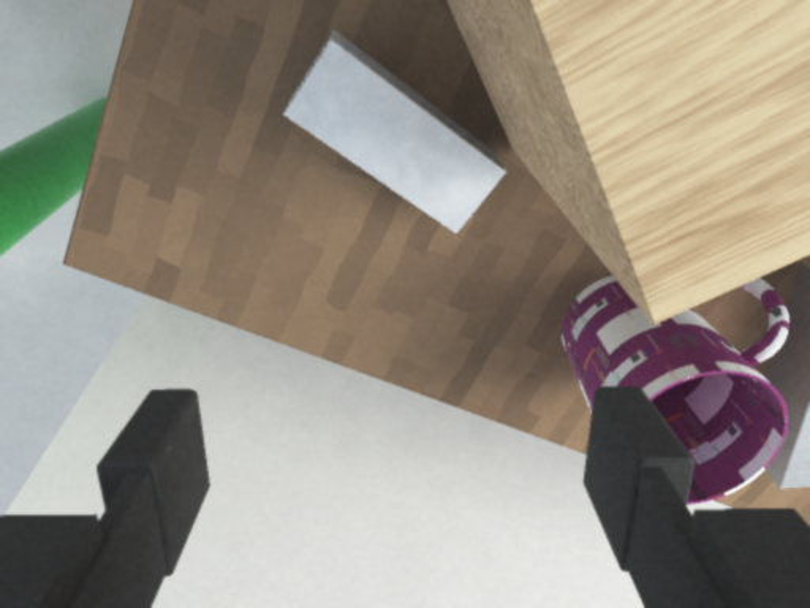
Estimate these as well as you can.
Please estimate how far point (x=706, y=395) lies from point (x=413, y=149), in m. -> 0.26
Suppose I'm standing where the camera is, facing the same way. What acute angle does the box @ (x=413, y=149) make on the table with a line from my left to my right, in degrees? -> 36
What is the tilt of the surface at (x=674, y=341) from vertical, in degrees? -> 2
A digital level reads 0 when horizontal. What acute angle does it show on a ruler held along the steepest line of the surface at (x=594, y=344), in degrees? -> 87
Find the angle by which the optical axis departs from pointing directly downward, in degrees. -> 29
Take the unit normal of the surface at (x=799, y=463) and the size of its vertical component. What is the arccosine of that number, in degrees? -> 1
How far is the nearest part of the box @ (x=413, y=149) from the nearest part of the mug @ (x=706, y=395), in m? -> 0.12
